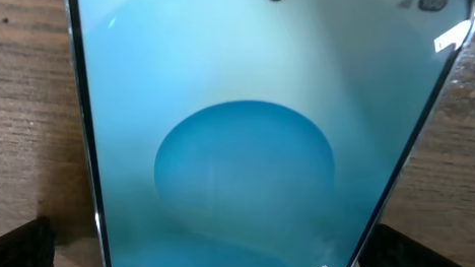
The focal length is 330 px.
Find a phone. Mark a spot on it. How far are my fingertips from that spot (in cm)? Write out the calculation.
Where the fingertips would meet: at (209, 239), depth ~ 9.5 cm
Phone: at (265, 59), depth ~ 5.9 cm
Ahead = object depth - fingertip depth = 5.9 - 9.5 = -3.6 cm
Right of the fingertips ~ 1.0 cm
Down from the fingertips ~ -4.5 cm
Distance = sqrt(ahead**2 + right**2 + down**2) = sqrt((-3.6)**2 + 1.0**2 + (-4.5)**2) = 5.8 cm
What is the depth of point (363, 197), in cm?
7.7
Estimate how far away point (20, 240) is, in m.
0.080
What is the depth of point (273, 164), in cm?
7.1
